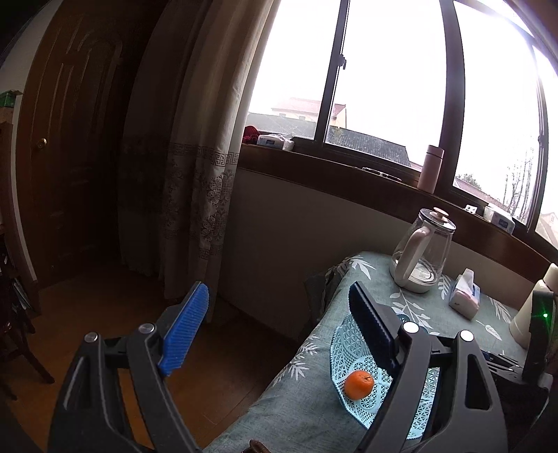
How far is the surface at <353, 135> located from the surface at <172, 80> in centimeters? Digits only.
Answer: 94.5
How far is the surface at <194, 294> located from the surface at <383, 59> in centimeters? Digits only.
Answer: 103.9
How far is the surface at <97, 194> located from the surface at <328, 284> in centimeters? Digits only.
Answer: 140.9
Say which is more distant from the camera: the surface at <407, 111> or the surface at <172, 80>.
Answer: surface at <172, 80>
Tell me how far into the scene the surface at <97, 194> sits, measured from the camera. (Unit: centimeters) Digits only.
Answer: 100.0
